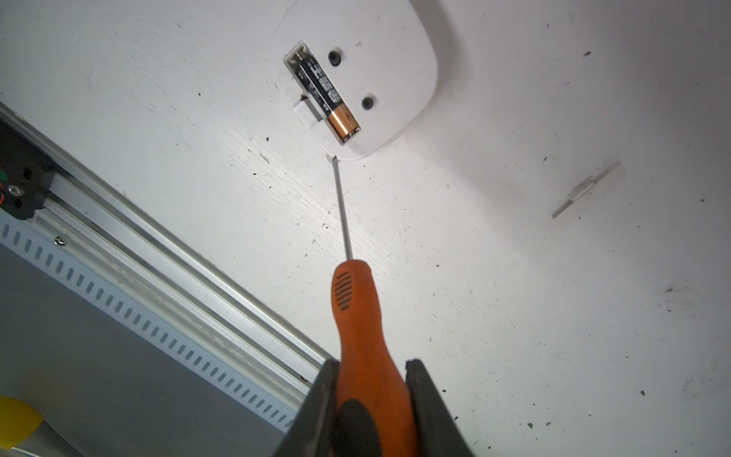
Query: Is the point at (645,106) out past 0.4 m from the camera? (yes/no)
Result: No.
